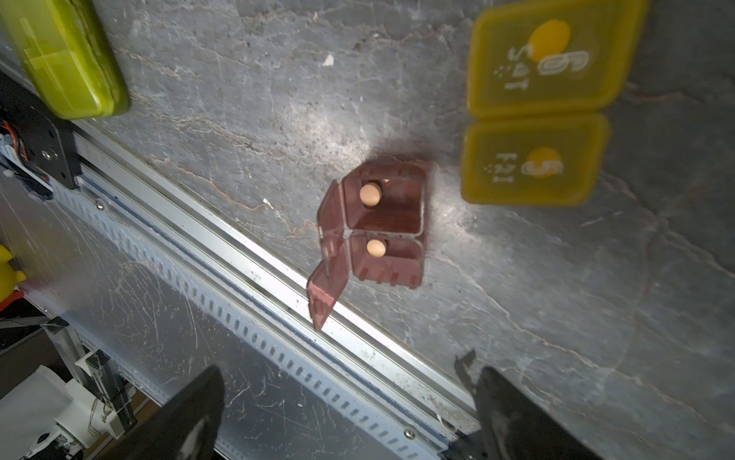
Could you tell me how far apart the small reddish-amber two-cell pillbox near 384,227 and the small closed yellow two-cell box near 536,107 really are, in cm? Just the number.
7.0
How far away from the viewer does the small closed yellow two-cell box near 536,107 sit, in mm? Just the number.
81
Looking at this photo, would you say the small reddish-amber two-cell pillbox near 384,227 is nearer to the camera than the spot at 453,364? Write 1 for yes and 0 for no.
1
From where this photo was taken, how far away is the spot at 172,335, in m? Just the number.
0.344
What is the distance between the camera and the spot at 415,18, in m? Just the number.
0.102
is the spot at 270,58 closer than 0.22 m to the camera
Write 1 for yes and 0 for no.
1
